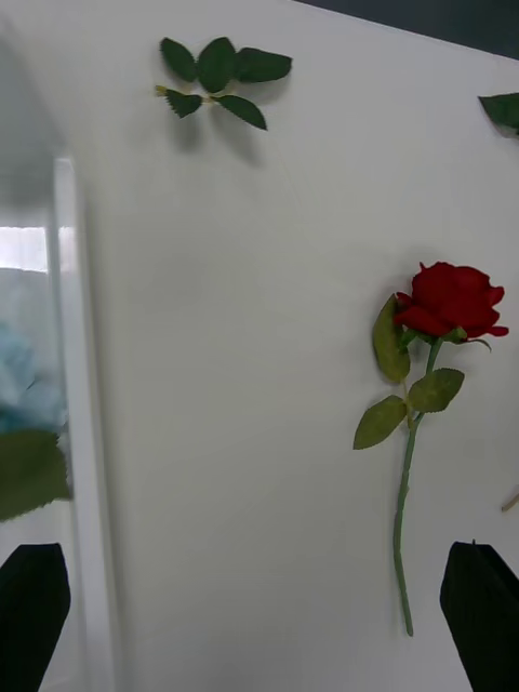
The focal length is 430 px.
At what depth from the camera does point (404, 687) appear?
0.342m

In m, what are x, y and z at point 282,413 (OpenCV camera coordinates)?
(0.020, 0.054, 0.340)

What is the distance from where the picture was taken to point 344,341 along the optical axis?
373 mm

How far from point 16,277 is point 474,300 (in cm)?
34.2

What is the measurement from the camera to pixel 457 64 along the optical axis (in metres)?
0.489

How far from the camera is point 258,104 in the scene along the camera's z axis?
0.379 m

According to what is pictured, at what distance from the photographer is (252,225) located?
0.357 meters

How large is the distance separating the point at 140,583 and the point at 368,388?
0.233m

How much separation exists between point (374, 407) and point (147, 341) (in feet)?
0.655

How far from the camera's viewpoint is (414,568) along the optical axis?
36.3 cm

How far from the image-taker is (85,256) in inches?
11.39

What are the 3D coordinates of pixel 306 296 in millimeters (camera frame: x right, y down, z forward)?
(42, -43, 366)

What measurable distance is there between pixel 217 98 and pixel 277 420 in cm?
26.5

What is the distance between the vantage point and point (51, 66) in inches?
12.42

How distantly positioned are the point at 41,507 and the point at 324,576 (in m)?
0.216

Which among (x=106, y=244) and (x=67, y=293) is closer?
(x=67, y=293)

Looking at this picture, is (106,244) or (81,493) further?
(106,244)

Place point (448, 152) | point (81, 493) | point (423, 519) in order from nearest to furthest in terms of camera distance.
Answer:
point (81, 493), point (423, 519), point (448, 152)

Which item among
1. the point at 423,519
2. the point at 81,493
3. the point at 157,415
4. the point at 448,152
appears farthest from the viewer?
the point at 448,152

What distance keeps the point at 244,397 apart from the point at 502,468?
27.9cm

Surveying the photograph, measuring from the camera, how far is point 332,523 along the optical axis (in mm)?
341

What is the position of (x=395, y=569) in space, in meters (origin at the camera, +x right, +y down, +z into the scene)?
(0.117, 0.189, 0.356)

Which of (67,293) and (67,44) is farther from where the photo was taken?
(67,44)
